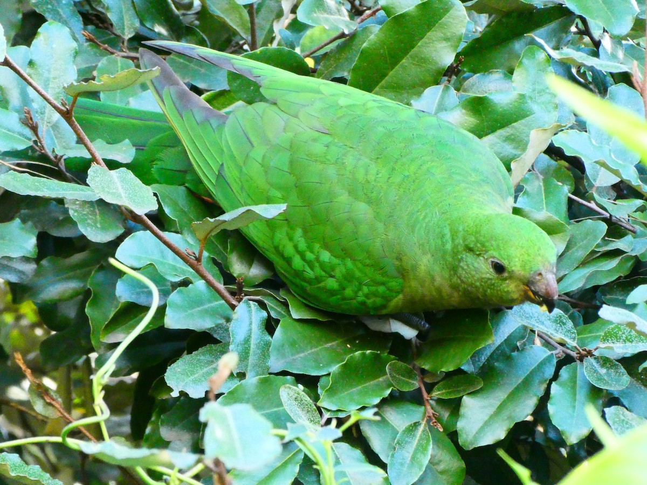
1. Calculate the distance from the brown twig seen at (48,394) to the green leaf seen at (319,345). Give it in m.
0.142
2. What is the direct line distance between pixel (305,154) and pixel (315,247) (m)?
0.055
3. quick q: pixel (315,247) farther from cam than the brown twig seen at (48,394)?
yes
4. please estimate depth for the green leaf seen at (319,345)
Give it in m.
0.504
5. Less than 1 m between the lens and pixel (305,154)?
yes
